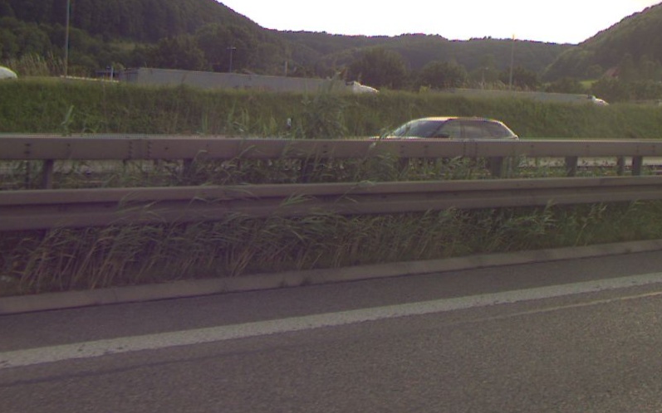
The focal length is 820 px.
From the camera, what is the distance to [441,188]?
9041 mm

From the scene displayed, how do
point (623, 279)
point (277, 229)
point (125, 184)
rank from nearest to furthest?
point (125, 184), point (277, 229), point (623, 279)

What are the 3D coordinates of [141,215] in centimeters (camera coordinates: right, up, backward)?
(-161, -7, -683)

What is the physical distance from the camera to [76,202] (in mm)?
6630

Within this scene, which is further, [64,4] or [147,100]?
[64,4]

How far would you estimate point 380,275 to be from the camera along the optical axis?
767 centimetres

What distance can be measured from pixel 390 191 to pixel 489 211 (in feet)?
4.53

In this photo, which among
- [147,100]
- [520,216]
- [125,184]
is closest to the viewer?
[125,184]

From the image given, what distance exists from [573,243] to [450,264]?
1960 mm

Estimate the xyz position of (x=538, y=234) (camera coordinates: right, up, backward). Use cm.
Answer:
(231, -28, -959)

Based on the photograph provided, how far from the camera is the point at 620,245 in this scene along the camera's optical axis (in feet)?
32.8

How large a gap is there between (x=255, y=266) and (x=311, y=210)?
45.8 inches

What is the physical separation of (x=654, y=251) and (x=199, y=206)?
530cm

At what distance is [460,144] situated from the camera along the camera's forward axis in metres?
9.36

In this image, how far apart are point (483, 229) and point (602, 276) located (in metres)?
1.55

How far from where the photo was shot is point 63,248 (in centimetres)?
694

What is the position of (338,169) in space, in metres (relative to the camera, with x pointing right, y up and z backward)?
(0.06, 0.36, -8.35)

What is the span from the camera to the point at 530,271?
8.15m

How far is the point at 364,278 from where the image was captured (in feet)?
24.6

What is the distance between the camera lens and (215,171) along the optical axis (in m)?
7.60

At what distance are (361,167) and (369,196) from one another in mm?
309

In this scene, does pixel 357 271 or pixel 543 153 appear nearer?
pixel 357 271

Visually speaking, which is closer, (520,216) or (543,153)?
(520,216)
